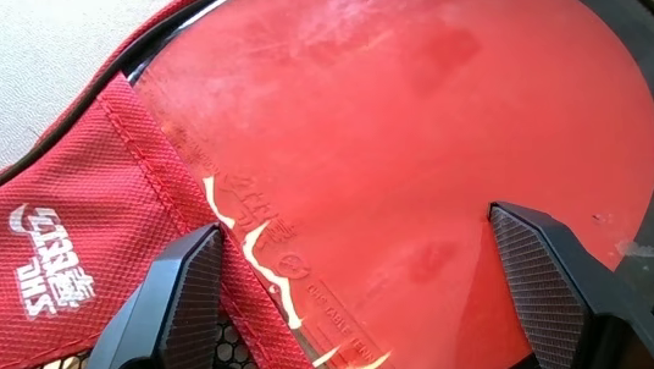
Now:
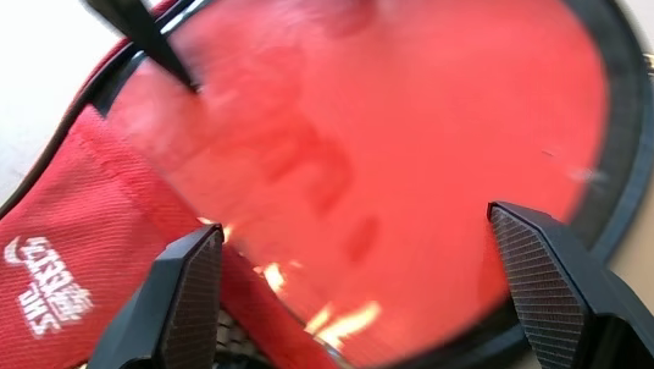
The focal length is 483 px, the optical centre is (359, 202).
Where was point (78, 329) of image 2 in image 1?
[75, 318]
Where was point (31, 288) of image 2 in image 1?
[32, 263]
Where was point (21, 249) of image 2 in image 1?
[27, 218]
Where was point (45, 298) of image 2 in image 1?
[46, 277]
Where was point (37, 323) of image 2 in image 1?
[32, 302]
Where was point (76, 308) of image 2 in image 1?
[77, 295]
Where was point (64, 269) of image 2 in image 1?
[70, 250]
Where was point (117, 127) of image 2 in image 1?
[148, 103]
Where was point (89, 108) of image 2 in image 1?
[122, 76]
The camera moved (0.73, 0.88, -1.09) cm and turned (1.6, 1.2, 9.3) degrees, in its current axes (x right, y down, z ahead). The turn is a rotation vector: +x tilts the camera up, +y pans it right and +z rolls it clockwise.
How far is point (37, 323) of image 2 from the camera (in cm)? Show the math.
In image 1: (32, 302)
Lens distortion: small
With the camera's turn undone = (32, 302) rotated by (-1.6, -1.2, -9.3) degrees = (37, 371)
Shift in y = 371 - 323 = 48 px
Pixels from centre = 371 - 202 = 169 px
Depth = (focal length * move down - pixels from centre * move ahead) / shift = (483 * 0.88 - 169 * (-1.09)) / 48 = (425.04 - (-184.21)) / 48 = 609.25 / 48 = 12.7 cm
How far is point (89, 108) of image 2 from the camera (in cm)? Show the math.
In image 1: (122, 76)
Lens distortion: small
With the camera's turn undone = (122, 76) rotated by (-1.6, -1.2, -9.3) degrees = (94, 130)
Shift in y = 130 - 108 = 22 px
Pixels from centre = 130 - 202 = -72 px
Depth = (focal length * move down - pixels from centre * move ahead) / shift = (483 * 0.88 - (-72) * (-1.09)) / 22 = (425.04 - 78.48) / 22 = 346.56 / 22 = 15.8 cm
